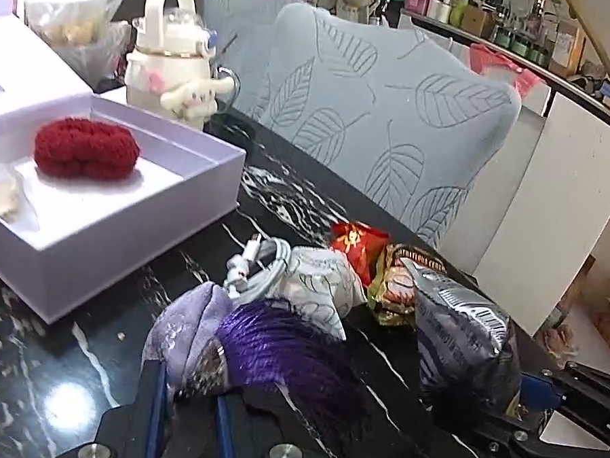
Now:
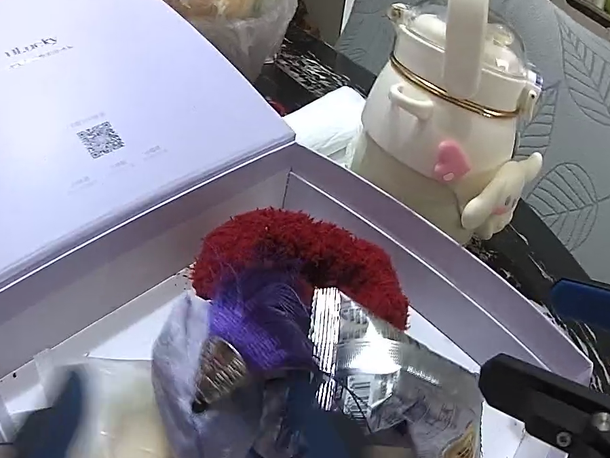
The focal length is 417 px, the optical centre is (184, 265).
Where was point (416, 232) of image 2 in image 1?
[147, 120]
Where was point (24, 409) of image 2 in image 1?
out of view
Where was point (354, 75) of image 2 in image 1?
hidden
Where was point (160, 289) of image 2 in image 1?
[20, 161]
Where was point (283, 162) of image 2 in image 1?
[85, 104]
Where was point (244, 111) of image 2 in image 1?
[66, 81]
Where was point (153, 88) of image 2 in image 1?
[22, 72]
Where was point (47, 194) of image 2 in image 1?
out of view
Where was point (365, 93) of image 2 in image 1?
hidden
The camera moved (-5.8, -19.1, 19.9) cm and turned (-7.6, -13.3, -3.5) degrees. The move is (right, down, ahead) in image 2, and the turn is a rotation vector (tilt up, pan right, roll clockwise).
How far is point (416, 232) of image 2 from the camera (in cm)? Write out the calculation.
Match in image 1: (147, 120)
Lens distortion: too large to triangulate
Estimated depth ≈ 19.9 cm
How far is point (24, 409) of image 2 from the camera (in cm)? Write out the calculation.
Match in image 1: out of view, so can't triangulate
Estimated depth ≈ 18.2 cm
